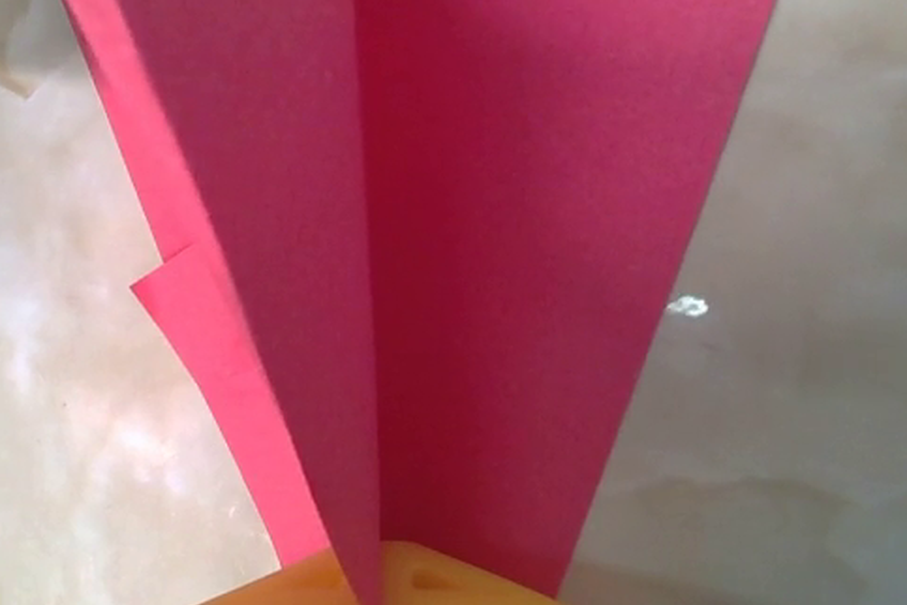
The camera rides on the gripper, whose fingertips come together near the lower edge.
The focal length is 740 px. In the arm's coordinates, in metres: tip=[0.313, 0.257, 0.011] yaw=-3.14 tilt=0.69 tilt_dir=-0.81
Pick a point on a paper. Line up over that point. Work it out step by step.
Paper: at (421, 85)
Going straight down, the gripper lands at: (393, 574)
Gap right in the picture: about 0.007 m
Gap up in the picture: about 0.061 m
Picture right, in the arm's axes = (cos(yaw), sin(yaw)) = (cos(-3.14), sin(-3.14)) = (-1.000, -0.002)
Picture up, in the arm's axes = (-sin(yaw), cos(yaw)) = (0.002, -1.000)
Move = gap right * picture right + gap up * picture up = 0.007 * (-1.000, -0.002) + 0.061 * (0.002, -1.000) = (-0.007, -0.061) m
New position = tip + move = (0.313, 0.257) + (-0.007, -0.061) = (0.306, 0.196) m
Length of the move = sqrt((-0.007)^2 + (-0.061)^2) = 0.061 m
Lined up before moving (within 0.02 m)? 0.061 >= 0.02, so no
